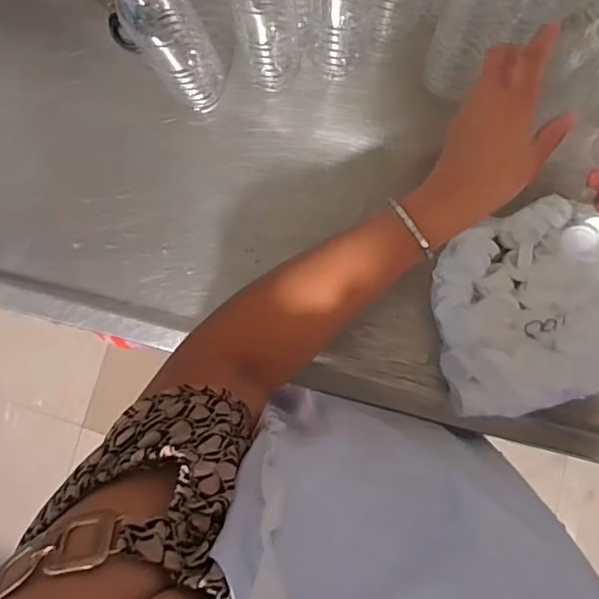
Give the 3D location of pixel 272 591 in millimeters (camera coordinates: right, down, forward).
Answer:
(-12, 122, 241)

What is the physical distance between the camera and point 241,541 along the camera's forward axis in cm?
26.4

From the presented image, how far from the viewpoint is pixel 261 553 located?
25.7 centimetres

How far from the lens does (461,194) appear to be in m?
0.398

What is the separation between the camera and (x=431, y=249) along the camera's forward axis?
0.411 meters

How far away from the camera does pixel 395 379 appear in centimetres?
56.5

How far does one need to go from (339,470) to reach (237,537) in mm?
87

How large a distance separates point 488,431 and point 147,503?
0.394 m

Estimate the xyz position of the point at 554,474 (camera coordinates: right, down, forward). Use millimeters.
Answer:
(641, 435, 1441)

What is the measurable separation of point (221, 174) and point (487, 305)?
30.6cm

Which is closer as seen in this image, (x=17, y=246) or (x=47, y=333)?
(x=17, y=246)

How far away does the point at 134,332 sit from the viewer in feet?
1.851

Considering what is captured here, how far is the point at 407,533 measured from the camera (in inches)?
11.32

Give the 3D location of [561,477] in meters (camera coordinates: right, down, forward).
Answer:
(0.658, 0.441, 1.440)

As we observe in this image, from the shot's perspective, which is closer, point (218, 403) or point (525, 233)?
point (218, 403)

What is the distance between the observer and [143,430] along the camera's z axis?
0.311m

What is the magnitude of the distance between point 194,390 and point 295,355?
9.1 cm

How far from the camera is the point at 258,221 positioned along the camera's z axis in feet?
1.878

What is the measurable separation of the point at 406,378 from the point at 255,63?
0.363 meters

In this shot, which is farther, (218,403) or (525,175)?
(525,175)

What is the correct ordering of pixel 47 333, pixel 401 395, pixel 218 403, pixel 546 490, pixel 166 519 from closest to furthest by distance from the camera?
pixel 166 519 < pixel 218 403 < pixel 401 395 < pixel 546 490 < pixel 47 333

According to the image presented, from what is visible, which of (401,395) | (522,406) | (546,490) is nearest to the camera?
(522,406)

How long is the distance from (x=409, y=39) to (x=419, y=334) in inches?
12.44
